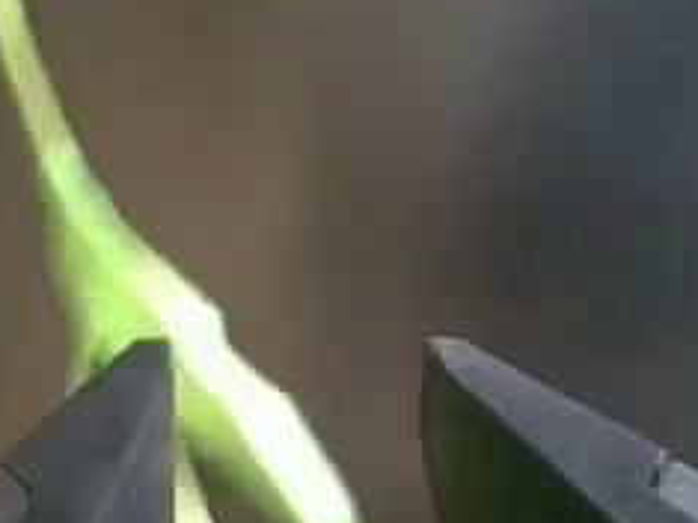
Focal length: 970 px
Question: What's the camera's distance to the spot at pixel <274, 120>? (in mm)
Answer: 228

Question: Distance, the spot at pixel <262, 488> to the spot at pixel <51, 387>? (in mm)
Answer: 51

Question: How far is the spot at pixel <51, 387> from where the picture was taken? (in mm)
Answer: 206

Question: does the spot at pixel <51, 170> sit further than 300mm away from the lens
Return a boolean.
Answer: false

